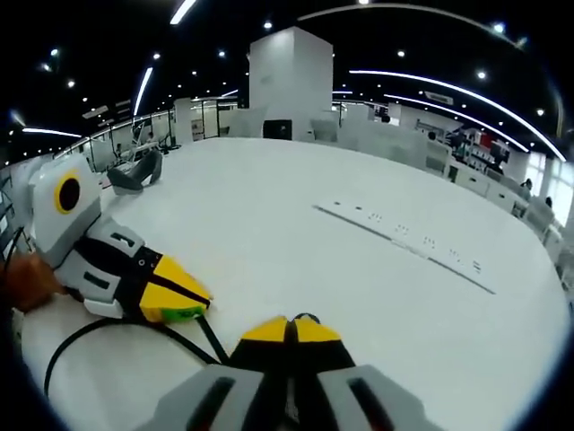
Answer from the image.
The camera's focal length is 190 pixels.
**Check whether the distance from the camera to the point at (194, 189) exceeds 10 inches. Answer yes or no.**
yes

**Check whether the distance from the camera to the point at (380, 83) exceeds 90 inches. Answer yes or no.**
yes

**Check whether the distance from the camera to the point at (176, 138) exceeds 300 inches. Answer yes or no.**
no

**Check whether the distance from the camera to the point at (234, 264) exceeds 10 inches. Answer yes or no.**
no

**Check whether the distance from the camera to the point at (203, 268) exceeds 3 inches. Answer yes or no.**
yes

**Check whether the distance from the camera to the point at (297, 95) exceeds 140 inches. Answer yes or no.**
no

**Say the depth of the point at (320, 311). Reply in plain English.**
About 5.2 inches from the camera.

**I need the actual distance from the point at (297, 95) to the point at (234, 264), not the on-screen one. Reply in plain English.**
I get 109.4 inches.

